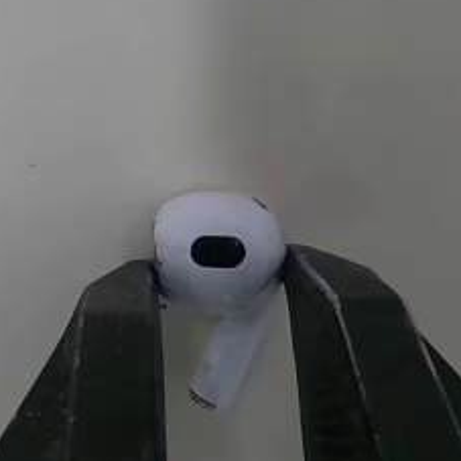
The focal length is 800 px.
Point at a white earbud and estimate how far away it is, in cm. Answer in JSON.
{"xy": [220, 246], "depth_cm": 9.5}
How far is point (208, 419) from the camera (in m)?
0.108
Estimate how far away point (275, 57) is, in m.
0.097
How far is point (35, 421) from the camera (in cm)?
6.9
